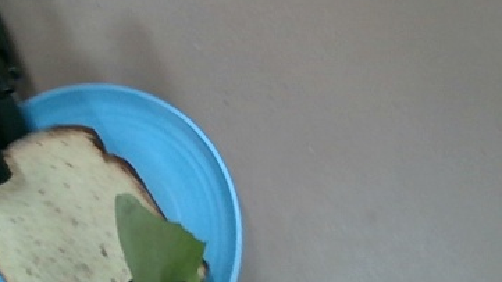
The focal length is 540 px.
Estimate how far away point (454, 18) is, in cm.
37.1
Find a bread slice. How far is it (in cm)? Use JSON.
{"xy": [47, 221], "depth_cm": 31.0}
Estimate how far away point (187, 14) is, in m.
0.394
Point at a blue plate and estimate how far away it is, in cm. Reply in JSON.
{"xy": [184, 172], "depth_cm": 35.8}
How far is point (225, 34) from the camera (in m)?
0.387
